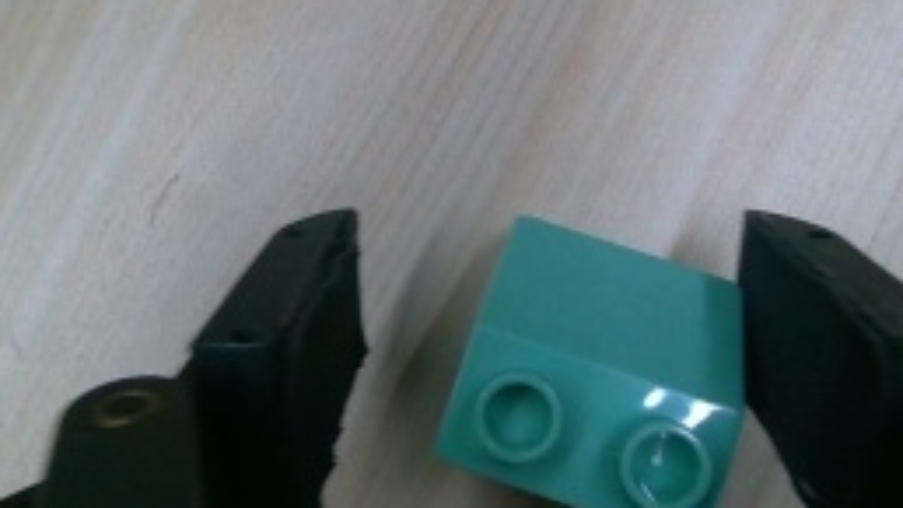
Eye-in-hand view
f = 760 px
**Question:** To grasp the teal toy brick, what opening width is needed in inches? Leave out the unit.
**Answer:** 1.2

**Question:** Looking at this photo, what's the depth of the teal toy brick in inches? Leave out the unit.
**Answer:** 3.2

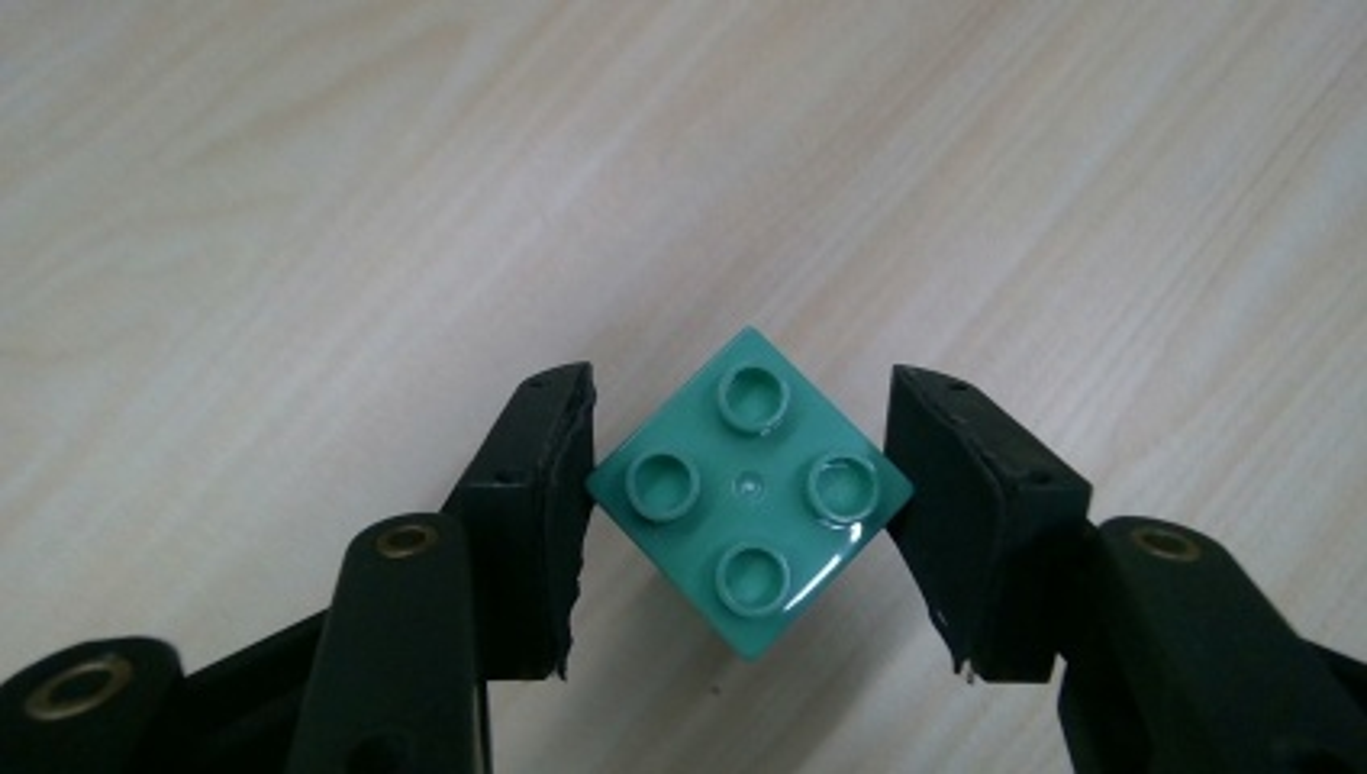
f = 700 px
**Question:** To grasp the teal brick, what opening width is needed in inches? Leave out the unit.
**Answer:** 1.2

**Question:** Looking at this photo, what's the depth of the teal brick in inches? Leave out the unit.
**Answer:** 3.5

